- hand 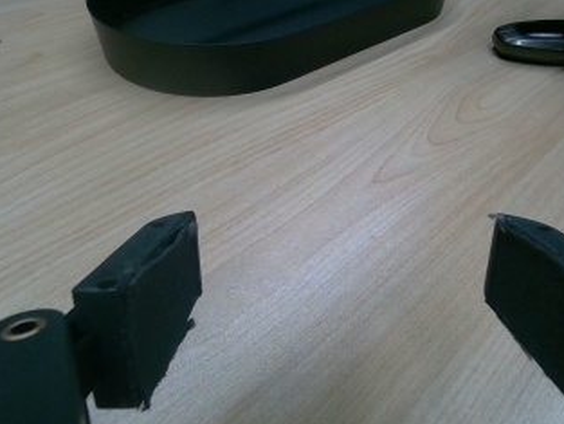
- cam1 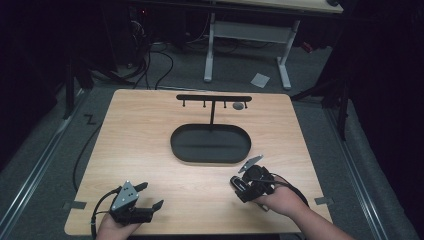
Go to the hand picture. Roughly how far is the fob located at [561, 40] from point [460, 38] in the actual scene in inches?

Around 2.6 inches

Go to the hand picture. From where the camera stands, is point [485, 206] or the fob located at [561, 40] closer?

Point [485, 206]

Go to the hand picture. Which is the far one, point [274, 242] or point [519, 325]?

Point [274, 242]

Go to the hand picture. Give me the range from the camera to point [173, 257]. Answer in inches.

Around 3.3 inches

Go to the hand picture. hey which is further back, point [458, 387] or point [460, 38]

Point [460, 38]

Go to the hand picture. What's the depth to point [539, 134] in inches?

Around 8.2 inches

